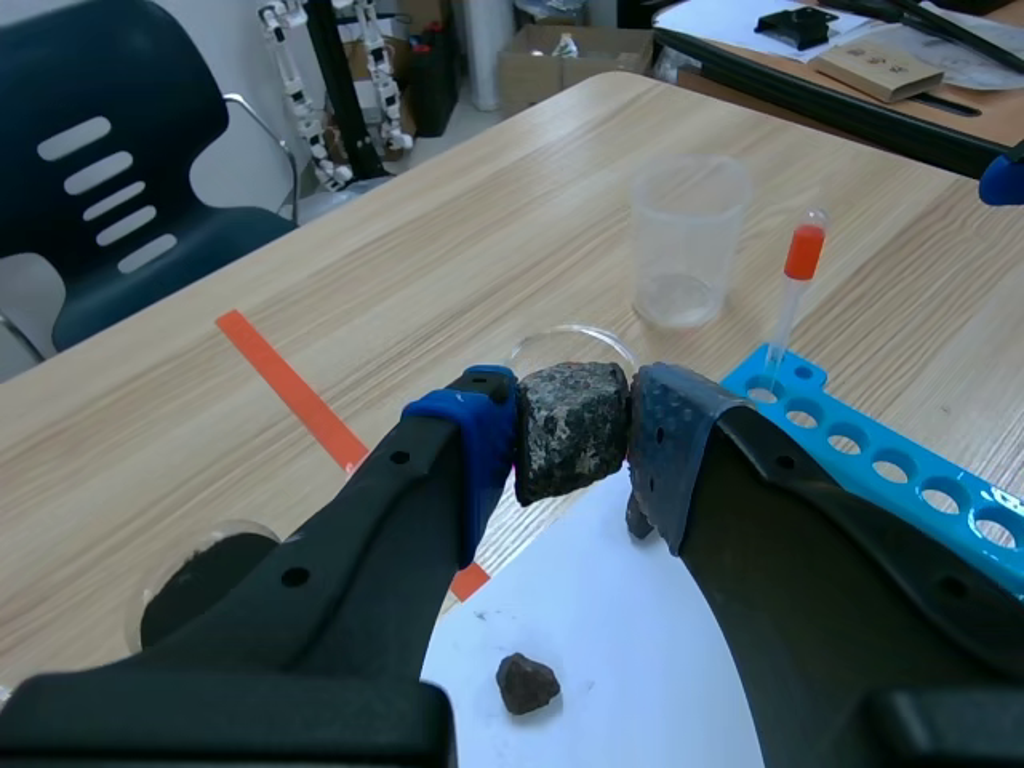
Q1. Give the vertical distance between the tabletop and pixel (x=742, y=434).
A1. 23.0 cm.

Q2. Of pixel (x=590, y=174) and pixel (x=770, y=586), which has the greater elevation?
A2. Pixel (x=770, y=586).

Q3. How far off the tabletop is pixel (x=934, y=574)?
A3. 24.4 cm.

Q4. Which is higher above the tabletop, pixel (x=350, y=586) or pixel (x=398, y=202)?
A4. Pixel (x=350, y=586).

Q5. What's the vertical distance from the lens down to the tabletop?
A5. 31.9 cm.

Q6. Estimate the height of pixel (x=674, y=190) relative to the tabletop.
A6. 7.5 cm.

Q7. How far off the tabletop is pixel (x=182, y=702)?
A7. 26.7 cm.

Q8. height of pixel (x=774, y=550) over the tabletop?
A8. 22.8 cm.

